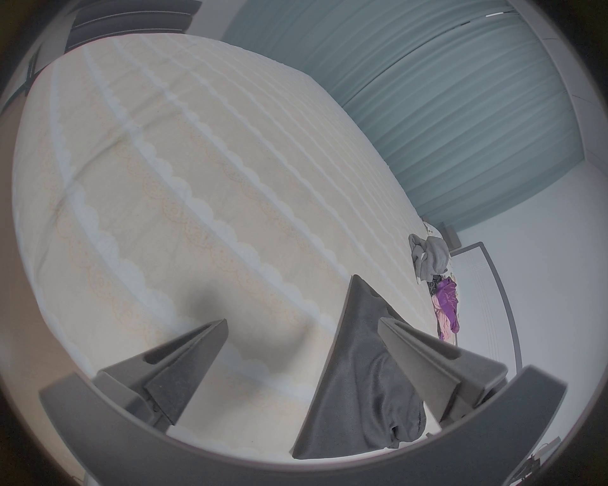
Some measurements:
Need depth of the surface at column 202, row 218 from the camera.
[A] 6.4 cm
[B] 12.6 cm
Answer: [B]
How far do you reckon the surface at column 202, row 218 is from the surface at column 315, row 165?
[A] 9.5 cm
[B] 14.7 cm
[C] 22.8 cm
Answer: [C]
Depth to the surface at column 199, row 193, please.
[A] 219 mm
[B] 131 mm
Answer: [B]
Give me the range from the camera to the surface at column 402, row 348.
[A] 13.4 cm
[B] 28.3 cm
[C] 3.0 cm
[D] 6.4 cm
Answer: [D]
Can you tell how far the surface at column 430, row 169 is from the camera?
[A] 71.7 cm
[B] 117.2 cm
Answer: [B]
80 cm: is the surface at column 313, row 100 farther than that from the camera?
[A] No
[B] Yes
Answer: [A]
